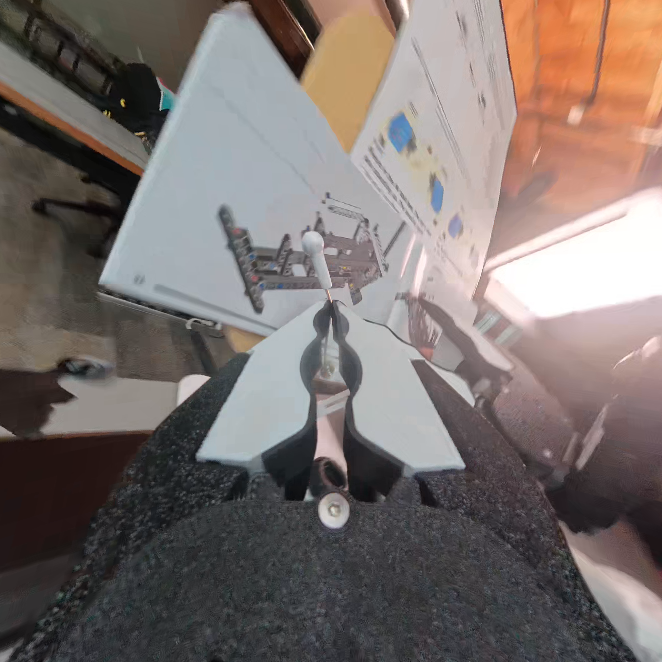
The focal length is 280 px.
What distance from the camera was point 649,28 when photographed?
198.5 cm

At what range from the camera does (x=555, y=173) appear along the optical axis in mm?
3549

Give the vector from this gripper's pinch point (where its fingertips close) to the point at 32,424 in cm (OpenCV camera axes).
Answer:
(-21.8, 8.3, 5.0)

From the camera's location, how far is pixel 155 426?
26.2 centimetres

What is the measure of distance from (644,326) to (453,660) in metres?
0.719

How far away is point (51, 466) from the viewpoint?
0.191 metres

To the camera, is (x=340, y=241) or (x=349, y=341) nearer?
(x=349, y=341)

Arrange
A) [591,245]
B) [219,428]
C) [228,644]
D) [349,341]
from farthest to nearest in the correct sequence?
[591,245] → [349,341] → [219,428] → [228,644]

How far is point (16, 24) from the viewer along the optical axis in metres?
2.301

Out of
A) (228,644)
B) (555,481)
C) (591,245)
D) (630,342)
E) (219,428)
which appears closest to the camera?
(228,644)

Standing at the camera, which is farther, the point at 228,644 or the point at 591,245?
the point at 591,245

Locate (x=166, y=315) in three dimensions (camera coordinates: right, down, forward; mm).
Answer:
(-933, -89, 1574)

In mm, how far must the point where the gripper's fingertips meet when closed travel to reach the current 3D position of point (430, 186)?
182

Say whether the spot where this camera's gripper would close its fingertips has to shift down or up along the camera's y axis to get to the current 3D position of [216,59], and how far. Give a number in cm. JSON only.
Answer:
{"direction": "up", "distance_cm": 10.0}

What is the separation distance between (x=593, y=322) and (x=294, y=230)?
0.692 metres

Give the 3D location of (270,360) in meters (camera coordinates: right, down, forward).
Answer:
(-0.020, 0.010, 0.094)

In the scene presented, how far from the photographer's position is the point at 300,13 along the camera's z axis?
276.8 cm

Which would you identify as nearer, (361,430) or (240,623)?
(240,623)

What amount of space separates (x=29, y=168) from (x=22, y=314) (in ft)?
5.321

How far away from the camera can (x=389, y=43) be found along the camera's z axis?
0.615ft

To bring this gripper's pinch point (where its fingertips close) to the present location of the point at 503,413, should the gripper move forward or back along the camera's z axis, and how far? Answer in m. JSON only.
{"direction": "forward", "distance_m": 0.025}

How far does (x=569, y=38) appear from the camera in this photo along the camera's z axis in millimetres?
2371

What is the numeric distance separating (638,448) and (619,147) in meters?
4.315

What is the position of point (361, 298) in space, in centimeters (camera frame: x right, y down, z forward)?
(2.4, -2.5, 21.6)

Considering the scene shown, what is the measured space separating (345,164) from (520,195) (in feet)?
14.420

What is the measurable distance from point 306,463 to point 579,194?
483.1cm

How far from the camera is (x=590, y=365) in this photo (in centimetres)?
56.1
